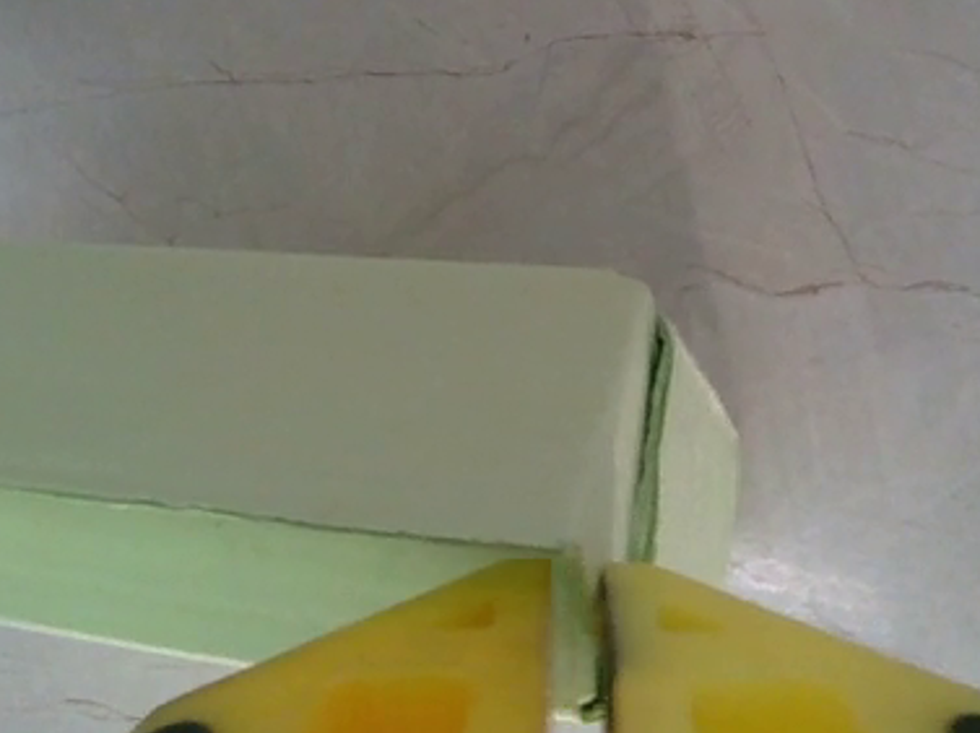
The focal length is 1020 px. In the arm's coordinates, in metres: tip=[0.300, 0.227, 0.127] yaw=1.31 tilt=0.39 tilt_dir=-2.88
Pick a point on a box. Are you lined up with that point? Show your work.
Box: pixel (183, 354)
Going straight down, the gripper lands at: (687, 334)
Offset right in the picture ≈ -0.047 m
Offset up in the picture ≈ 0.018 m
Picture right, in the arm's axes = (cos(yaw), sin(yaw)) = (cos(1.31), sin(1.31)) = (0.258, 0.966)
Picture up, in the arm's axes = (-sin(yaw), cos(yaw)) = (-0.966, 0.258)
Move = offset right × picture right + offset up × picture up = -0.047 × (0.258, 0.966) + 0.018 × (-0.966, 0.258) = (-0.030, -0.041) m
Goal = tip + move = (0.300, 0.227) + (-0.030, -0.041) = (0.270, 0.186) m
Distance to move = √((-0.030)² + (-0.041)²) = 0.051 m
Lined up (within 0.02 m)? 0.051 ≥ 0.02, so no
